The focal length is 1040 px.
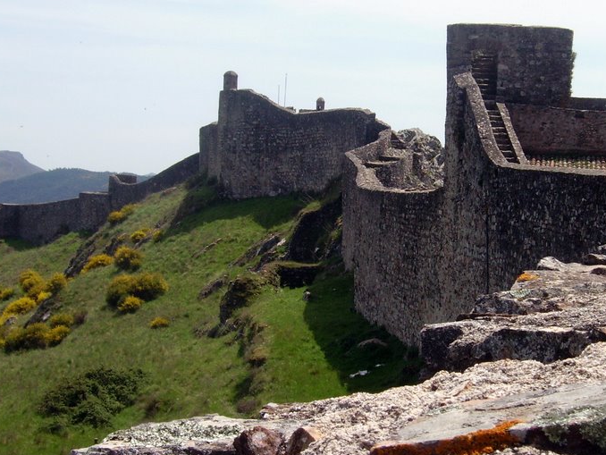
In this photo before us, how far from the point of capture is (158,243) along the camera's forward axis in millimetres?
37872

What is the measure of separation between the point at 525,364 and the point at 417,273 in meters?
14.0

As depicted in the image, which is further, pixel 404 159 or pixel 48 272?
pixel 48 272

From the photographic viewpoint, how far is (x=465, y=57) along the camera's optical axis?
19289 millimetres

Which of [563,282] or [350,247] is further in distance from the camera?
[350,247]

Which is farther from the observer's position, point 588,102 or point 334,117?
point 334,117

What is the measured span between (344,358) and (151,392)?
217 inches

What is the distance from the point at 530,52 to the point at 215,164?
25.4 m

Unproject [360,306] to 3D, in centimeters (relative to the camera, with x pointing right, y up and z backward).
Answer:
(122, -166, -2200)

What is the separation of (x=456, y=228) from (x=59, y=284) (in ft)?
90.0

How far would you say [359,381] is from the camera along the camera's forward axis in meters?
17.2

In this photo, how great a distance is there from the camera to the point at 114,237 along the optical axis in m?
43.5

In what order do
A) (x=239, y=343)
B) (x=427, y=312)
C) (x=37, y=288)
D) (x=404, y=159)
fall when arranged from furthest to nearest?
(x=37, y=288)
(x=404, y=159)
(x=239, y=343)
(x=427, y=312)

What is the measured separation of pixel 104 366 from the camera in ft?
81.2

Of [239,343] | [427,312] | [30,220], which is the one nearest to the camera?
[427,312]

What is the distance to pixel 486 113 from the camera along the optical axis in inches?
569

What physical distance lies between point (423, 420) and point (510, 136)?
12.5 meters

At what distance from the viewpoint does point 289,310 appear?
927 inches

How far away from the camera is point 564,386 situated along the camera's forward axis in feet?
10.8

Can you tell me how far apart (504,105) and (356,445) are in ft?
51.1

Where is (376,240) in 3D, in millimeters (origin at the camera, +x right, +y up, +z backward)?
(1464, -266, -20669)

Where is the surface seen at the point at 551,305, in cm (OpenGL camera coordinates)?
(119, -37, -495)

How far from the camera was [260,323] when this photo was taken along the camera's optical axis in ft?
75.3
